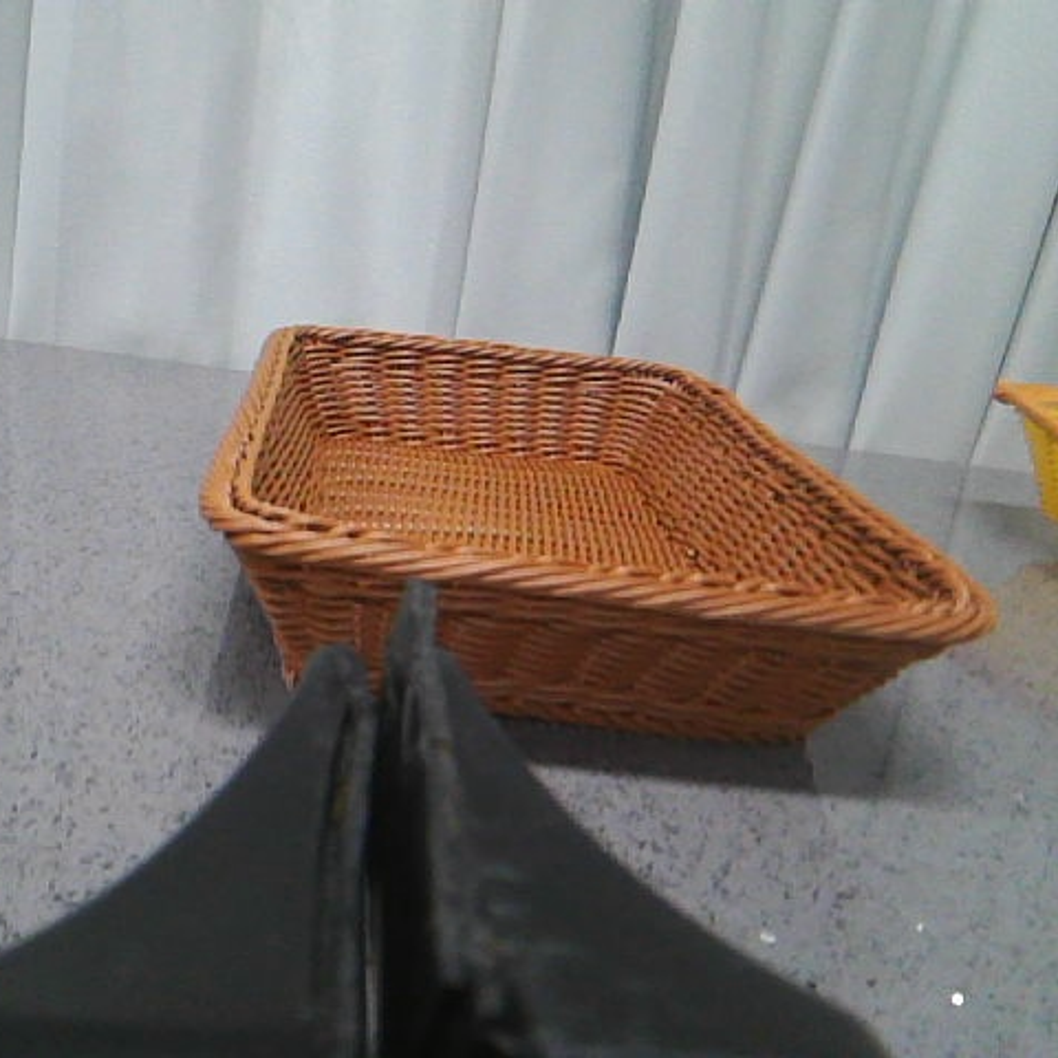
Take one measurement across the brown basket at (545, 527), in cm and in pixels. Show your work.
Actual span ≈ 23.9 cm
Opposite edges: (203, 493), (980, 586)
Span in pixels = √((980 - 203)² + (586 - 493)²) = 783 px
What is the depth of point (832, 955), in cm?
26.5
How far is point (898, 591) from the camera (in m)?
0.36
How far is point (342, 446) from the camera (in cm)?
59.6
